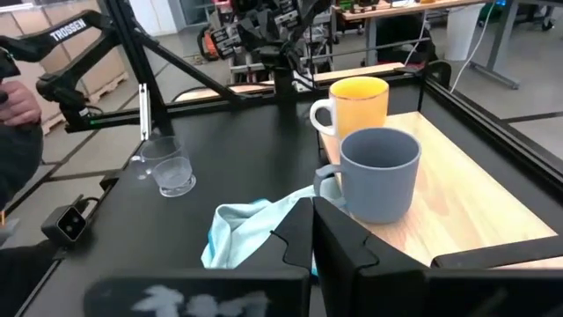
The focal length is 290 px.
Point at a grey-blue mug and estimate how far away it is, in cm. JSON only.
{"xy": [380, 150], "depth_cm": 34.7}
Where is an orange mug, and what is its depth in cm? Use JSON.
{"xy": [356, 102], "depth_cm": 39.0}
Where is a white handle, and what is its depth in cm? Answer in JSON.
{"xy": [325, 104], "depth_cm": 42.9}
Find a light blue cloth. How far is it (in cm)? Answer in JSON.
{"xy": [244, 221], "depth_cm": 40.5}
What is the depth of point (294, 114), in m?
0.70
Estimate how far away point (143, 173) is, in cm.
49.1
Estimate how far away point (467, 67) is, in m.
2.98
